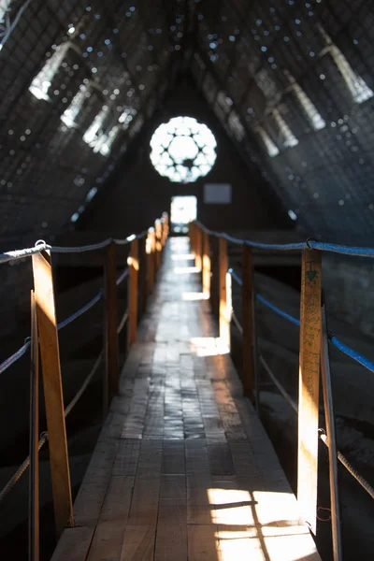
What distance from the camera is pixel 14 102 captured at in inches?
377

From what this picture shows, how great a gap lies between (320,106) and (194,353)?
25.6 ft

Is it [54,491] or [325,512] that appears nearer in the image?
[54,491]

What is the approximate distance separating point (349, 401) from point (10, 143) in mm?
7072

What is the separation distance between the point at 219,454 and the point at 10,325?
1148cm

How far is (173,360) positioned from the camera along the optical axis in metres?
5.67

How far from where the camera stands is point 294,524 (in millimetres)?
2637

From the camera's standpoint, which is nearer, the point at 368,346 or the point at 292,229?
the point at 368,346

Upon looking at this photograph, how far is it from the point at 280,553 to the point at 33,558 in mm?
931

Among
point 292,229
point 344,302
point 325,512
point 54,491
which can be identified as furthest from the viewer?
point 292,229

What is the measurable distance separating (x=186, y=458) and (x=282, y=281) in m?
14.7

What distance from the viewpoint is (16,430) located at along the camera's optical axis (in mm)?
5789

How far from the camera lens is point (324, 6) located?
9.05 metres

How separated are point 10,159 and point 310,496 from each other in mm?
9538

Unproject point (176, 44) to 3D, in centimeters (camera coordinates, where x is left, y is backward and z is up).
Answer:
(32, -1872, 707)

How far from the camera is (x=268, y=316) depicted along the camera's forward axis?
995cm

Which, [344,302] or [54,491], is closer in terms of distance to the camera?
[54,491]

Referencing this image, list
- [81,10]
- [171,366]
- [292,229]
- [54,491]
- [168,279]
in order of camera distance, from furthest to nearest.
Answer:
[292,229] → [168,279] → [81,10] → [171,366] → [54,491]

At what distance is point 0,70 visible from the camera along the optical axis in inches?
324

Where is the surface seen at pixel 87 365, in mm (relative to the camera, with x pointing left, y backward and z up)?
(1054, -6609, -895)

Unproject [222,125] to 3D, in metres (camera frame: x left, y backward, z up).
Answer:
(-1.28, -22.23, 5.51)

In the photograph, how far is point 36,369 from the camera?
2195 millimetres

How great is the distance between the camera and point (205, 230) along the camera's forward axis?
980 cm
